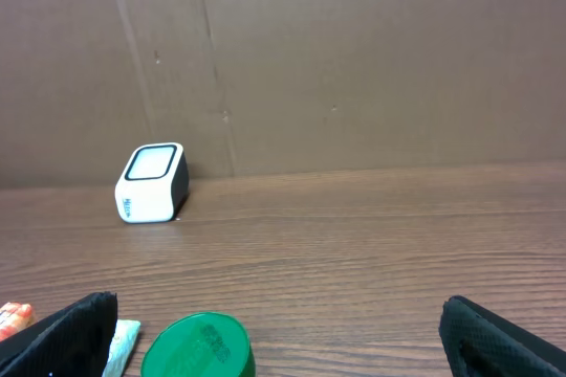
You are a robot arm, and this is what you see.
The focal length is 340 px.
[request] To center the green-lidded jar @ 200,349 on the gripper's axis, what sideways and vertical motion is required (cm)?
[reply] Left: 4.9 cm, then down: 10.5 cm
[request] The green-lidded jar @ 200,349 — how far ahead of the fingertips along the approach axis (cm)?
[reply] Around 7.5 cm
